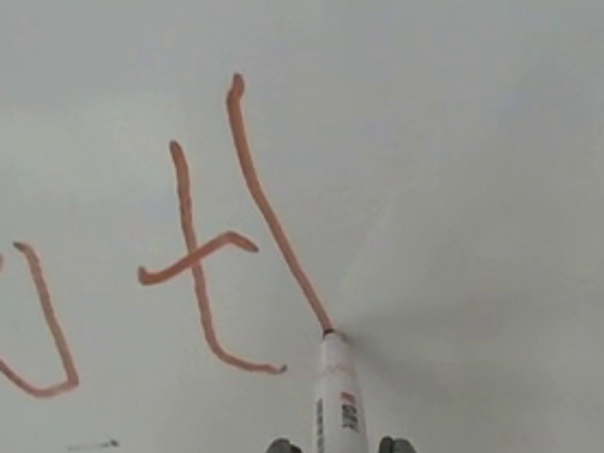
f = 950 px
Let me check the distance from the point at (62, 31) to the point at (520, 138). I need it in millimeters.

96 mm

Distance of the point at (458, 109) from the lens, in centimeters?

19.1 cm

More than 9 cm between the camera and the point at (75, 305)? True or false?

True

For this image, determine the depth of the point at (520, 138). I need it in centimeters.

19.1 cm

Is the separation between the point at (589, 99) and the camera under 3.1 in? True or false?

False

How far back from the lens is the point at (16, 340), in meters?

0.239 m

